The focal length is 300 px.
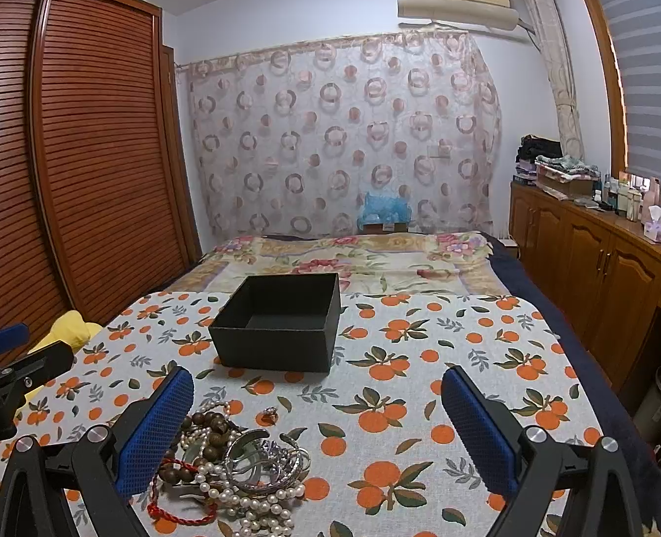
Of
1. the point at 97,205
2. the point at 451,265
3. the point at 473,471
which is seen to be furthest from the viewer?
the point at 451,265

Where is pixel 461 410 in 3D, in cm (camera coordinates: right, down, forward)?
(4.5, 4.7, 8.7)

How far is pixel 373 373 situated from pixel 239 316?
0.609 ft

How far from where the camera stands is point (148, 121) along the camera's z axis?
1078 mm

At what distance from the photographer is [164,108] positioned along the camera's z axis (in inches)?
45.53

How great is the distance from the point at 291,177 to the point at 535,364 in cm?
211.8

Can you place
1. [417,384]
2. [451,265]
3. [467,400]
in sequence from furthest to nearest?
[451,265] → [417,384] → [467,400]

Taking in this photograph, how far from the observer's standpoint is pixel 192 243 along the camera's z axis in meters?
1.598

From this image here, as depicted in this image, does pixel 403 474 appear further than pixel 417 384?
No

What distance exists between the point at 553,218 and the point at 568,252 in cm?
25.6

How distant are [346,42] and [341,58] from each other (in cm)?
14.1

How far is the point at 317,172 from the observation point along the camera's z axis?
2.142 metres

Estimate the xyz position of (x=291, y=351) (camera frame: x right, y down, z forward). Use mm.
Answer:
(-39, 84, 299)

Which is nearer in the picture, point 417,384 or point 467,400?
point 467,400

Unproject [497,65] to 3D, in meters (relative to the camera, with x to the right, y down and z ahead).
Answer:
(1.234, -1.505, 1.608)

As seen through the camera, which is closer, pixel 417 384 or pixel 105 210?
pixel 417 384

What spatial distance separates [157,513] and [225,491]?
0.233 ft

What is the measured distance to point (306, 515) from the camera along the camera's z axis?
0.164 m

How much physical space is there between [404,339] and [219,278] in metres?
1.013

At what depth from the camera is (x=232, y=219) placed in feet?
7.692

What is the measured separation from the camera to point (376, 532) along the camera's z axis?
0.147 metres

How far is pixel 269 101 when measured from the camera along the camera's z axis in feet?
6.425

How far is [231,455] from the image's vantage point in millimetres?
202
